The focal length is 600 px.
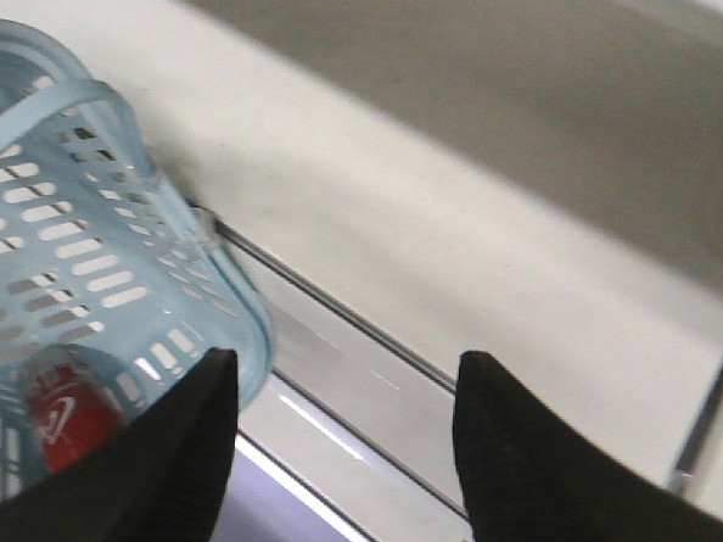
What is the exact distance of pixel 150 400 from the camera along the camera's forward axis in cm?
39.9

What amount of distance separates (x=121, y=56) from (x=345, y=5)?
0.608 ft

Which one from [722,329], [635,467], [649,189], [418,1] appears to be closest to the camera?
[635,467]

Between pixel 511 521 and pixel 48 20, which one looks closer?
pixel 511 521

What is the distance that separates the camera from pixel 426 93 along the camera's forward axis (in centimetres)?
45.0

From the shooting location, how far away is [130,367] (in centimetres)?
40.9

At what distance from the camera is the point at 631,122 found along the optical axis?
441mm

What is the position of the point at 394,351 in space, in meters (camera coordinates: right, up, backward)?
(0.020, -0.048, -0.357)

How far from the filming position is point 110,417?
372mm

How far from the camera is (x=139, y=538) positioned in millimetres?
66

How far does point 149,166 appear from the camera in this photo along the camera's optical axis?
0.31m

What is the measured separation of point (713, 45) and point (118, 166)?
448 millimetres

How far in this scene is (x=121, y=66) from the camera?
1.491ft

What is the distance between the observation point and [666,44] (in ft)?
1.57

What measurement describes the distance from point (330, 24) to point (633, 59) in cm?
24.1

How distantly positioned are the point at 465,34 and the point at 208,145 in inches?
8.90

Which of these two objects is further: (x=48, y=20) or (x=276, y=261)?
(x=48, y=20)

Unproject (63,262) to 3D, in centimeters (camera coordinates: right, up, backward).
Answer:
(-19.9, 0.6, -40.1)

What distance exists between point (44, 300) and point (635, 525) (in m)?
0.41

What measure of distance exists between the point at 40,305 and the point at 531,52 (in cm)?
40.6

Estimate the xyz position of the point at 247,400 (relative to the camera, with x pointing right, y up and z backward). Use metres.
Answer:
(-0.071, -0.080, -0.376)

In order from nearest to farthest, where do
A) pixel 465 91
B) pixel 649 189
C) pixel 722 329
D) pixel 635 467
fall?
pixel 635 467
pixel 722 329
pixel 649 189
pixel 465 91

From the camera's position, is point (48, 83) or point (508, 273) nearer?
point (48, 83)
